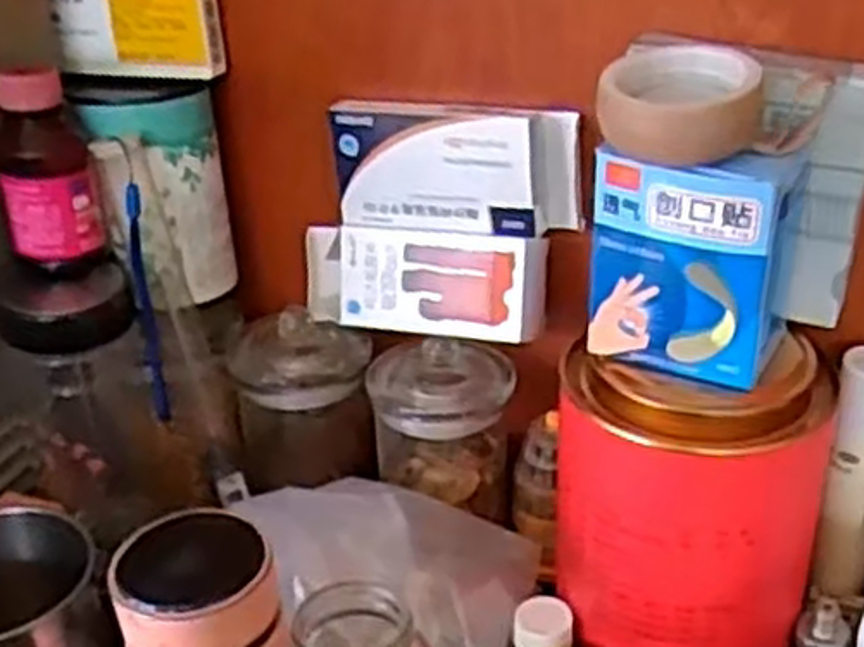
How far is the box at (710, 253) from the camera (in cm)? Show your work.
Edges: (742, 153), (742, 390)
True size ≈ 10.2 cm
Apparent size = 390 − 153 = 237 px
Focal length ≈ 1150 px
Depth = focal length × true size / apparent size = 1150 × 10.2 / 237 = 49.5 cm
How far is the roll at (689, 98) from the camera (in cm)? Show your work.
Edges: (594, 104), (763, 104)
True size ≈ 6.8 cm
Apparent size = 763 − 594 = 169 px
Depth = focal length × true size / apparent size = 1150 × 6.8 / 169 = 46.3 cm
